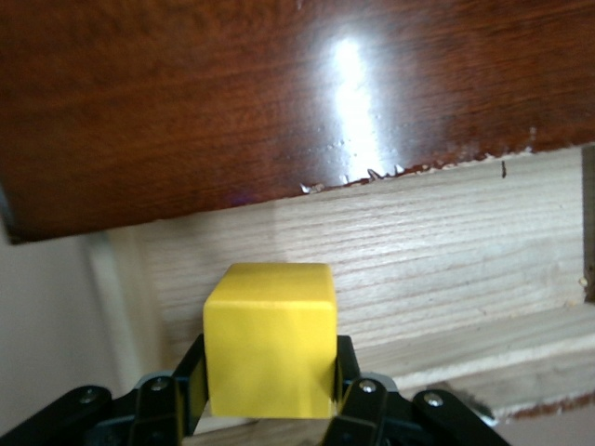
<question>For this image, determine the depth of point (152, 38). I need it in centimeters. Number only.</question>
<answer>12.5</answer>
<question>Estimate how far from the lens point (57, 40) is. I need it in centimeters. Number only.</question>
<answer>12.2</answer>
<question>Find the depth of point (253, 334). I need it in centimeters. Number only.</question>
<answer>12.8</answer>
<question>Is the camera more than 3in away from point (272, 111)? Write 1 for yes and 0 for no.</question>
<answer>1</answer>
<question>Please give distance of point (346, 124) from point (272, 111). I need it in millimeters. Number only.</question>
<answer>28</answer>
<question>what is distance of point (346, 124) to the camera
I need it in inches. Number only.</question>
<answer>5.4</answer>
